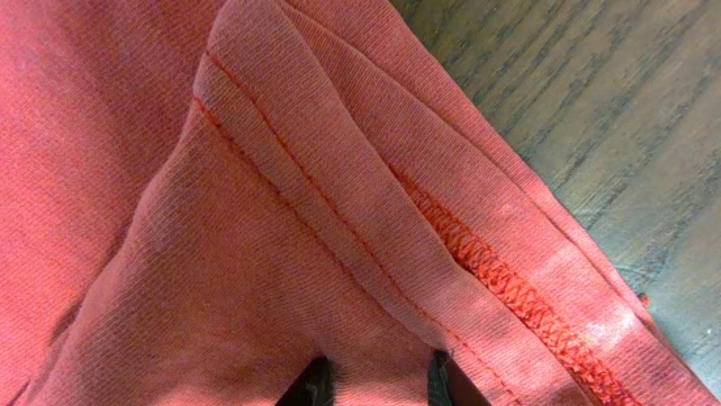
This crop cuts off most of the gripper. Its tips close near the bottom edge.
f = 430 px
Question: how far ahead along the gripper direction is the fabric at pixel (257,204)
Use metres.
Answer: 0.009 m

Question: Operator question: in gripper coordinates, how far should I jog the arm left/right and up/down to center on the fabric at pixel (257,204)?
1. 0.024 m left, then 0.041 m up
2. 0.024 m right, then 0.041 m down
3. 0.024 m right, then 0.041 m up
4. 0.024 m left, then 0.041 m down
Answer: 1

